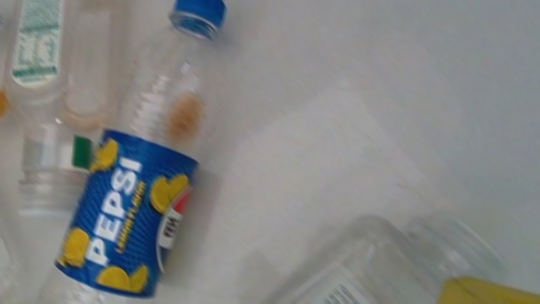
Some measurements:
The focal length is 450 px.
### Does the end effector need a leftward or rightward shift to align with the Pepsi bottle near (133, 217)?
left

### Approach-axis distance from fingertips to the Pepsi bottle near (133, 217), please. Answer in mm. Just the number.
109

